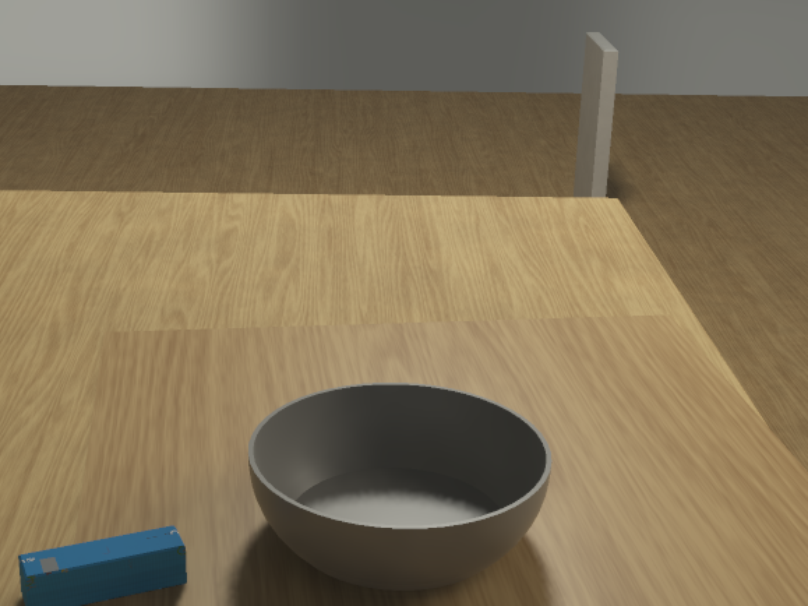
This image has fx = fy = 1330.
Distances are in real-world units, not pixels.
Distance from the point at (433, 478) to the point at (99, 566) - 178 millimeters
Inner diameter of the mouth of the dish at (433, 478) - 132 millimeters
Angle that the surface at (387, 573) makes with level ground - 62°
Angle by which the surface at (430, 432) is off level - 66°
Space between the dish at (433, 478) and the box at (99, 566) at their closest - 37 millimeters
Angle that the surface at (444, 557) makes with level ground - 74°
